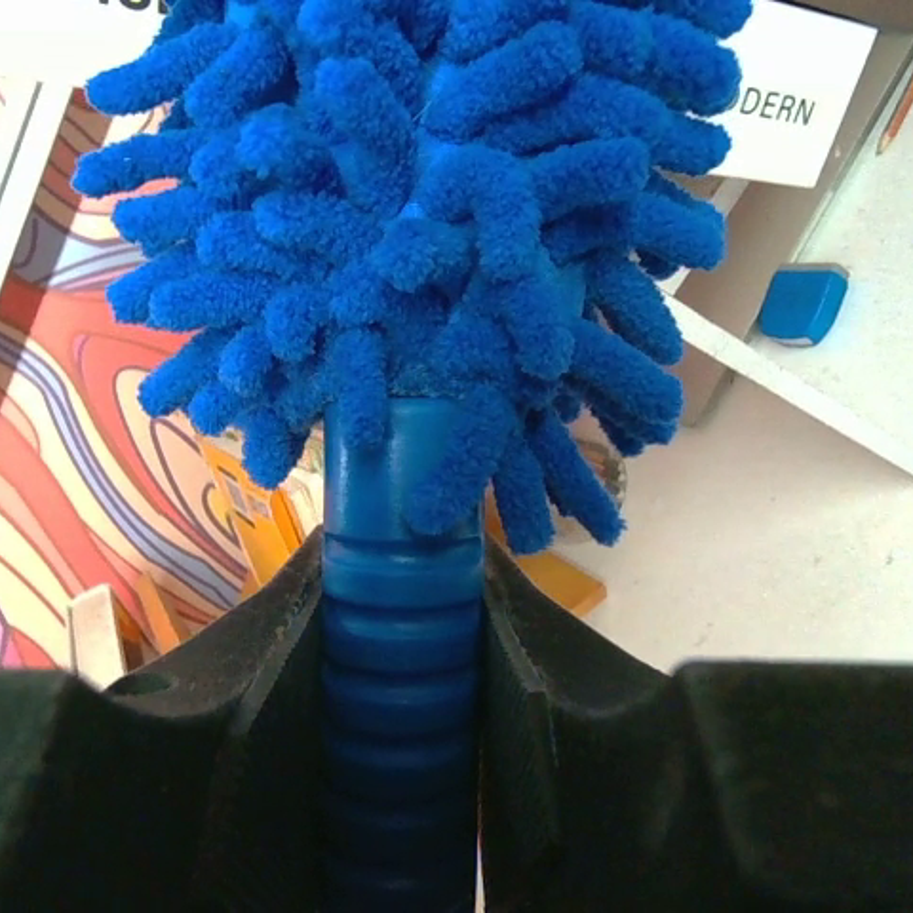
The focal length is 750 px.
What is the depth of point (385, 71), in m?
0.090
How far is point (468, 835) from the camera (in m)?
0.109
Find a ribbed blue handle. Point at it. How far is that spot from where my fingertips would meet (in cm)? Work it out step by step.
Where the fingertips would meet: pixel (400, 545), depth ≈ 14.9 cm
Ribbed blue handle: pixel (402, 590), depth ≈ 10.1 cm
Ahead = object depth - fingertip depth = 10.1 - 14.9 = -4.8 cm
Right of the fingertips ≈ 0.1 cm
Down from the fingertips ≈ 0.0 cm
Straight-line distance = √(ahead² + right² + down²) = √((-4.8)² + 0.1² + 0.0²) = 4.8 cm
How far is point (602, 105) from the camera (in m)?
0.092
